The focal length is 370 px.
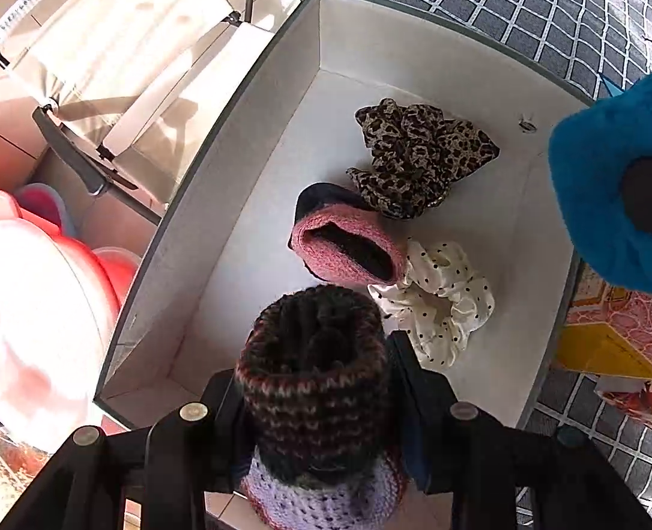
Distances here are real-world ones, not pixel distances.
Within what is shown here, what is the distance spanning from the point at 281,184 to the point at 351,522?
23.3 centimetres

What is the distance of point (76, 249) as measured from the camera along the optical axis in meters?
0.502

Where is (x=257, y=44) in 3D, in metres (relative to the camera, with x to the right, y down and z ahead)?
(-0.140, -0.444, 0.643)

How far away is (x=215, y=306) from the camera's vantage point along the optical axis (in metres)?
0.257

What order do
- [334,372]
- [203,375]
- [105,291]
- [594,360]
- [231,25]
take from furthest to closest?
[231,25] → [105,291] → [203,375] → [594,360] → [334,372]

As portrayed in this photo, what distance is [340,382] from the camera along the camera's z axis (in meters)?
0.071

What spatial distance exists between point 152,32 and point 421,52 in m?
0.589

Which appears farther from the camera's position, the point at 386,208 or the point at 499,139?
the point at 499,139

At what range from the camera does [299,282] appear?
10.16 inches

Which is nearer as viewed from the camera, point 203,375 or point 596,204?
point 596,204

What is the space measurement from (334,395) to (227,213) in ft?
0.631

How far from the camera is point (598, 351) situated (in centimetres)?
16.0

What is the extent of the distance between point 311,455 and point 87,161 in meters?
0.515

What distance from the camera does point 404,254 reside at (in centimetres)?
22.1

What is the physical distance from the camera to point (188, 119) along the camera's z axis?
2.067 ft

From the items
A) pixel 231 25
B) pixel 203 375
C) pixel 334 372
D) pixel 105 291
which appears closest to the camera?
pixel 334 372

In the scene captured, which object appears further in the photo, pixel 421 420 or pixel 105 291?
pixel 105 291

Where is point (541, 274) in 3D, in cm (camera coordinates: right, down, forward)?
(13.1, 0.7, 19.8)

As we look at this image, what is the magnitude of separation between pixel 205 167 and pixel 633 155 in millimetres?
181

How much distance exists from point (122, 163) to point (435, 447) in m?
0.725

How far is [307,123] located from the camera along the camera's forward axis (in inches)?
10.90

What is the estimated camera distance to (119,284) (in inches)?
22.25

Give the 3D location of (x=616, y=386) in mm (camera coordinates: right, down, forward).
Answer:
(230, 99, 215)
